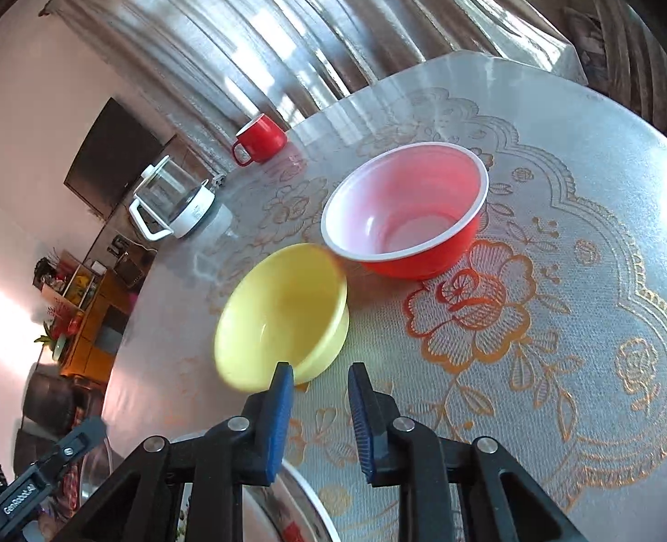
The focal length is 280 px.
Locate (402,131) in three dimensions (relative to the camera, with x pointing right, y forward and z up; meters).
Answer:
(0.093, 0.333, 0.187)

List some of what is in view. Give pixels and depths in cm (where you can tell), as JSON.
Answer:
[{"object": "table", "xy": [577, 182]}, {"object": "yellow bowl", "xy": [280, 315], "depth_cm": 23.1}, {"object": "red mug", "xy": [260, 139], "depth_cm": 52.6}, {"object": "steel dish", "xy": [299, 525], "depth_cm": 8.7}]

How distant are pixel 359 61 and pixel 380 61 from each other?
0.403ft

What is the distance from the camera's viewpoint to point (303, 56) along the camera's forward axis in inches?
49.13

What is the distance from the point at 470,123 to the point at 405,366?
0.286 m

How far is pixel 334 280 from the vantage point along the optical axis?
0.576ft

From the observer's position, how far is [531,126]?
216 millimetres

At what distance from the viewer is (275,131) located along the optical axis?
1.753ft

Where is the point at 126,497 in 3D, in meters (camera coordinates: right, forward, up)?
(-0.053, 0.038, -0.057)

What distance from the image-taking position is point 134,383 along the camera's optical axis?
33.8cm

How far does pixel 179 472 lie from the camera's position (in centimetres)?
5.4

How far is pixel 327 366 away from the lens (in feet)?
0.609

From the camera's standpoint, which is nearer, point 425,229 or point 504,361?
point 504,361

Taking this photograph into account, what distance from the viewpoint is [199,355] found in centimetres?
27.8

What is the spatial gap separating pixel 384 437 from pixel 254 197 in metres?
0.451

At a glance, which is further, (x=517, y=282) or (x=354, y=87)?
(x=354, y=87)

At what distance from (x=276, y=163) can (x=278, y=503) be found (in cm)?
53.3

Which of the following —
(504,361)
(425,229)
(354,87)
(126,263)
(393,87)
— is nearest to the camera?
(504,361)
